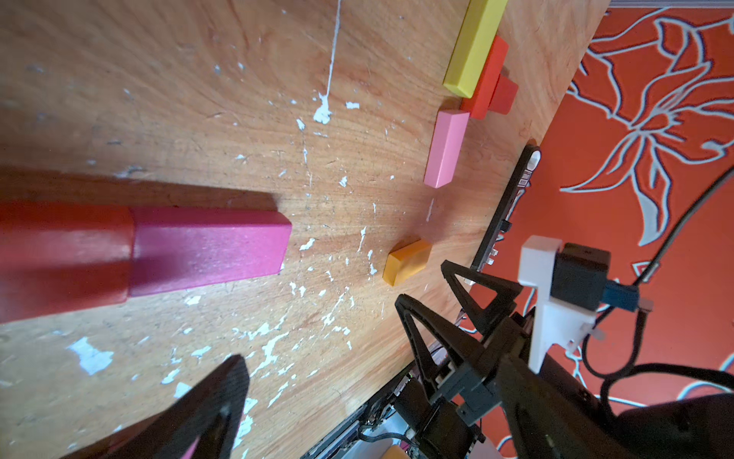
A gripper closing on the pink block at (x=197, y=247) needs an opening of about 30 millimetres.
Between the long yellow block at (x=465, y=82) and the red block at (x=475, y=106), the distance is 34 millimetres.
